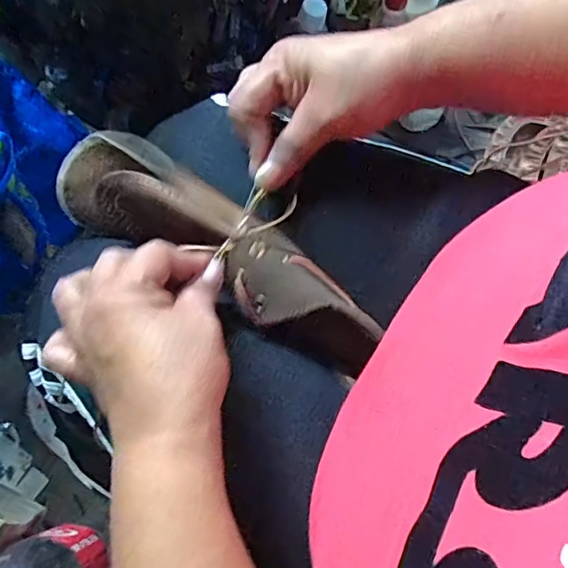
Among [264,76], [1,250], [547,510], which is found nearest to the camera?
[547,510]

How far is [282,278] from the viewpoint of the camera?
1.051ft

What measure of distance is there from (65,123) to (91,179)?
0.46 metres

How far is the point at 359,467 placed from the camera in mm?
233

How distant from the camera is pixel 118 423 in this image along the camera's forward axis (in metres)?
0.25

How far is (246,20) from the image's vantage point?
810mm

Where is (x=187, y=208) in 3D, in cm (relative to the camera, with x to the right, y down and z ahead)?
(-5.8, -4.5, 32.0)

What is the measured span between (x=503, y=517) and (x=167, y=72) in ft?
2.50

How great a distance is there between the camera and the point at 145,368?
0.24 m

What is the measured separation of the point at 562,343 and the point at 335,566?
0.13 meters

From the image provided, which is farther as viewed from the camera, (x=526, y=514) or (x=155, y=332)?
(x=155, y=332)

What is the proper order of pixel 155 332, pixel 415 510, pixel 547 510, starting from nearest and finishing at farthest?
pixel 547 510, pixel 415 510, pixel 155 332

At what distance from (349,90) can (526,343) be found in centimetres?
16.3

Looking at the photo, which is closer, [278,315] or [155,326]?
[155,326]

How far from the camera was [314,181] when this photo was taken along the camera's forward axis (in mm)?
335

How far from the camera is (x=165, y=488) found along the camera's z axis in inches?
8.71

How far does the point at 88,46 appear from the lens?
2.426ft

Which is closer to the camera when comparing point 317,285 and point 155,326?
point 155,326

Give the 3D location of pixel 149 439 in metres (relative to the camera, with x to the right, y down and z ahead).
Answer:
(-0.058, 0.068, 0.233)

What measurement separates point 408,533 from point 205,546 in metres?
0.09

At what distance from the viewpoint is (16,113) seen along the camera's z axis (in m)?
0.67

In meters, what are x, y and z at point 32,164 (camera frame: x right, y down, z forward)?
(-0.310, -0.147, 0.659)

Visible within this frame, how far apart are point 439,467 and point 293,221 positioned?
7.52 inches
